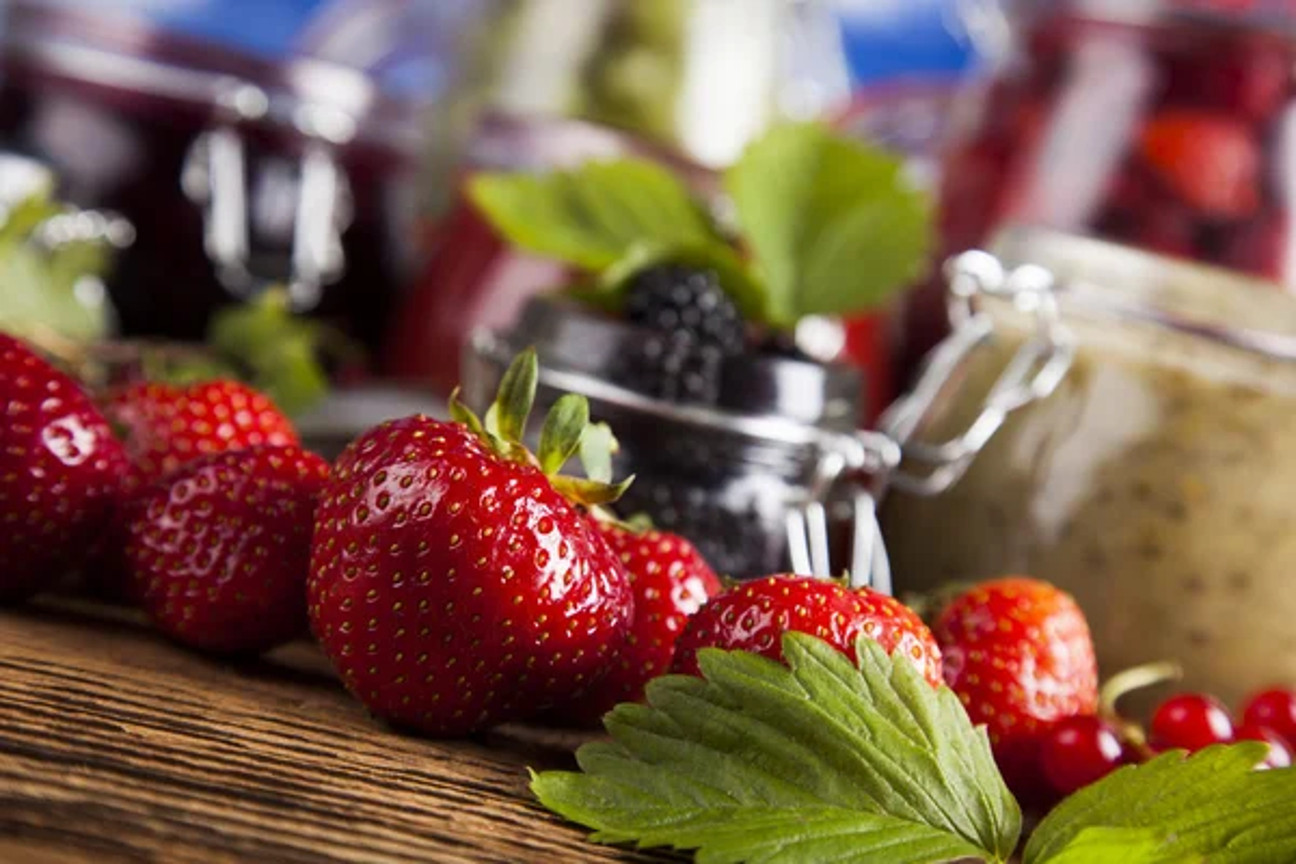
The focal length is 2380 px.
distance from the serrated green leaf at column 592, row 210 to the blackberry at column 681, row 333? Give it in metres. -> 0.061
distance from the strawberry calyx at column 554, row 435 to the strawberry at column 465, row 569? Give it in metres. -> 0.020
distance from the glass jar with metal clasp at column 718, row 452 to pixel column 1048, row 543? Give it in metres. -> 0.063
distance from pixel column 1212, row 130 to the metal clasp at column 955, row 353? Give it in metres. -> 0.092
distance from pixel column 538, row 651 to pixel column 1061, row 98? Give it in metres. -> 0.231
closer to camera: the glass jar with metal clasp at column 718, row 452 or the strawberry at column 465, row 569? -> strawberry
